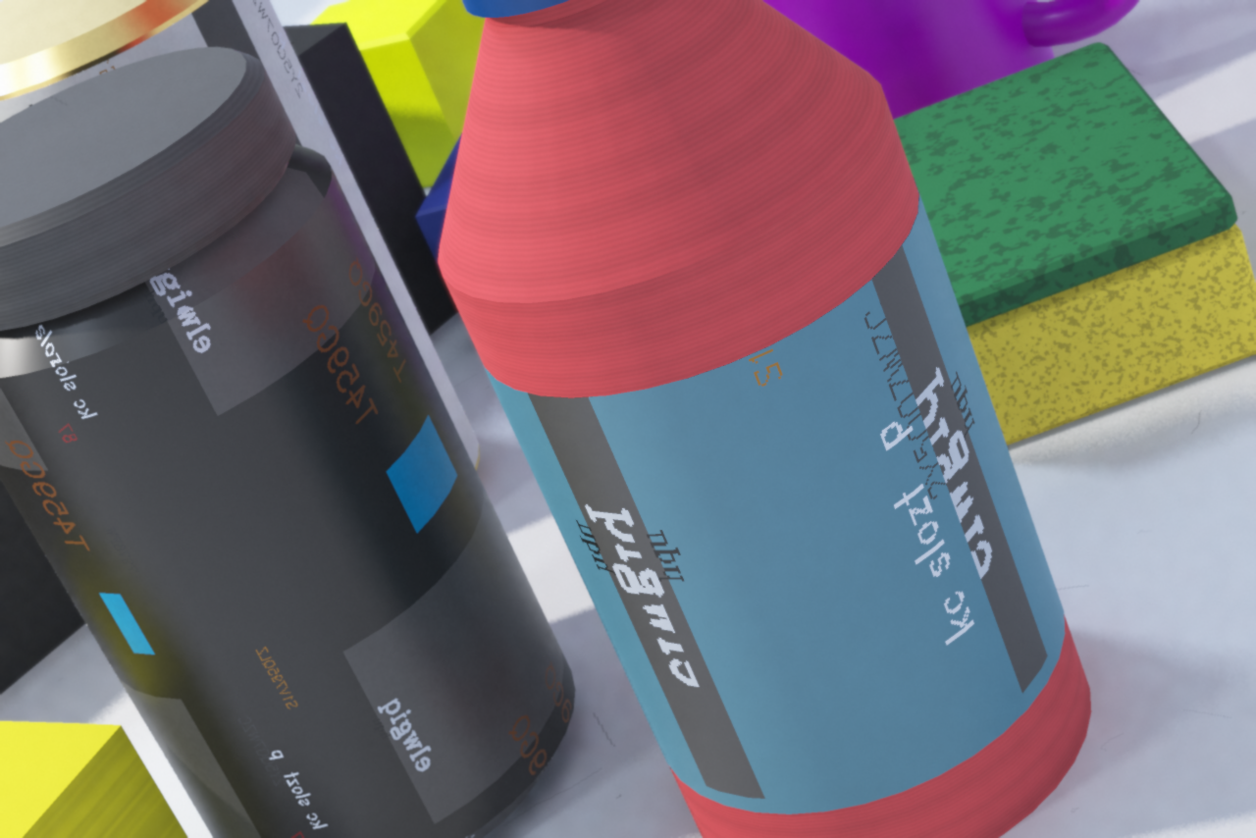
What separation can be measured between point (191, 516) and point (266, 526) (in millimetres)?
11

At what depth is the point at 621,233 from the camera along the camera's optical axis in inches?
11.20

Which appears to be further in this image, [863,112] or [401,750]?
[401,750]

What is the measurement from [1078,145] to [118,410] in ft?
0.647

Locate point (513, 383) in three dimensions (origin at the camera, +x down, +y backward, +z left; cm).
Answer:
(-0.5, -30.5, 1.5)

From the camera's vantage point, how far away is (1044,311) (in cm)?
40.2

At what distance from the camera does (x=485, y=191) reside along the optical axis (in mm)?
296

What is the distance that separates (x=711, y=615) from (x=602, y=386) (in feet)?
0.123

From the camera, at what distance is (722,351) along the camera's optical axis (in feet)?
0.946

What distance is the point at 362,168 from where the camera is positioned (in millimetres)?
533

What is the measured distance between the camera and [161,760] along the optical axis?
43.1 centimetres

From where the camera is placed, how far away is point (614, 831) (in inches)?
14.29

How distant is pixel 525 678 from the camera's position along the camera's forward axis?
1.217ft

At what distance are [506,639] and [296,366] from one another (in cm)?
6.2

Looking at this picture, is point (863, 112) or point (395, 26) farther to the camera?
point (395, 26)

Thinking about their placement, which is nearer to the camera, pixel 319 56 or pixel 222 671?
pixel 222 671

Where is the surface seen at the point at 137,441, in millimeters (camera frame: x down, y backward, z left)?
(3, -327, 69)

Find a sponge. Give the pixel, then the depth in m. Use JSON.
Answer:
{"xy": [1079, 239], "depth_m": 0.402}
